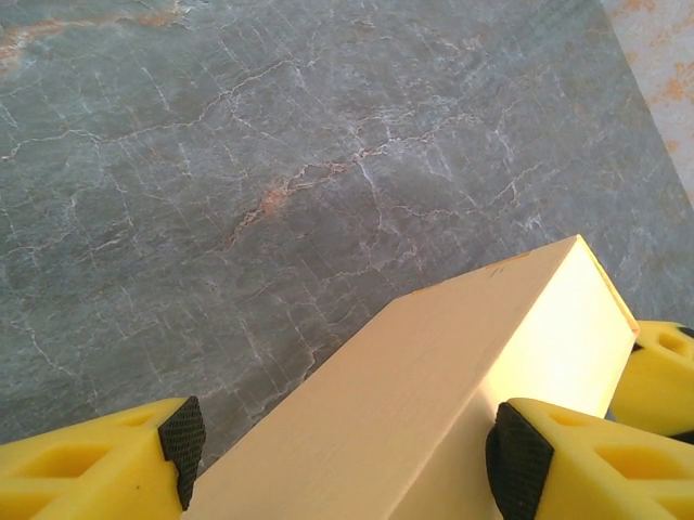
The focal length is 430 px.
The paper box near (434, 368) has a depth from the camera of 11.5 cm.
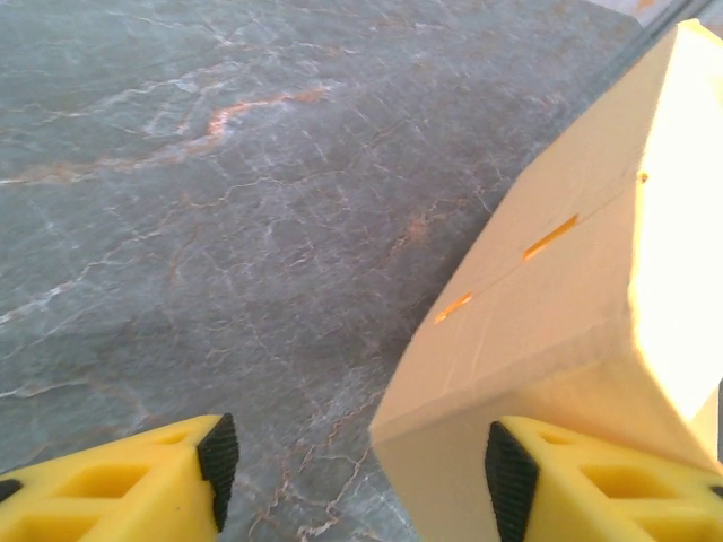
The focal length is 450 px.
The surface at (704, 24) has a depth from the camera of 62.7 cm.
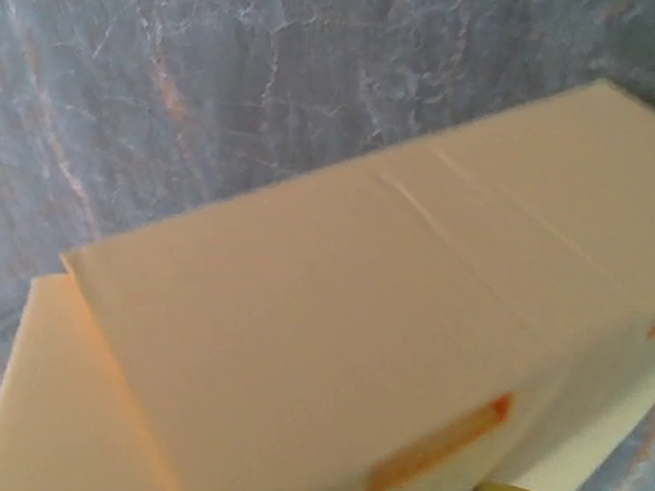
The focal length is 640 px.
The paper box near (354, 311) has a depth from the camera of 8.5 cm.
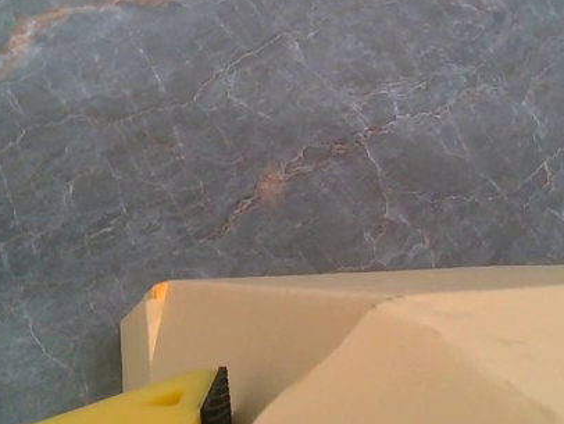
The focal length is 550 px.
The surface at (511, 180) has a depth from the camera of 31.5 cm.
